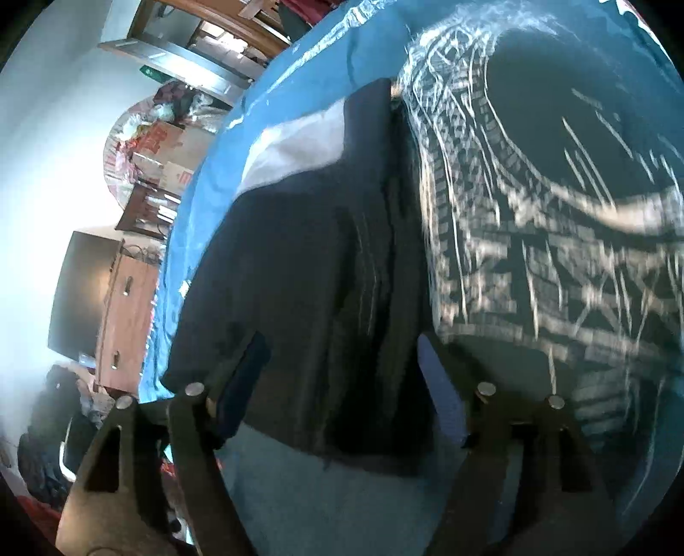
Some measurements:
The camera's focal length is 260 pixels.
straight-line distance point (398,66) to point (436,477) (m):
0.309
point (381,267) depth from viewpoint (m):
0.137
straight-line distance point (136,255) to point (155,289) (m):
0.449
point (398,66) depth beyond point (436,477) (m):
0.102
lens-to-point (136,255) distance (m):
1.473
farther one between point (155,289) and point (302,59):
point (155,289)
